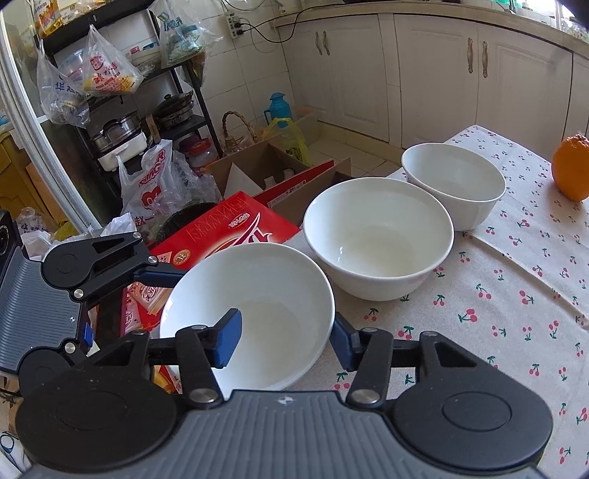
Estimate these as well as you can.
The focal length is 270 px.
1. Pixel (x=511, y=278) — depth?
18.6 centimeters
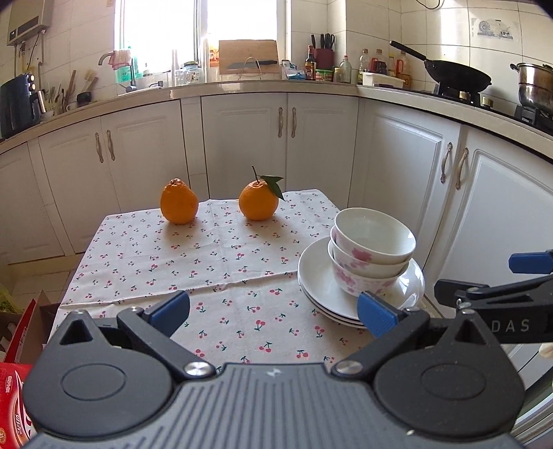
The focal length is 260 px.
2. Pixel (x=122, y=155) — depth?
98.2 centimeters
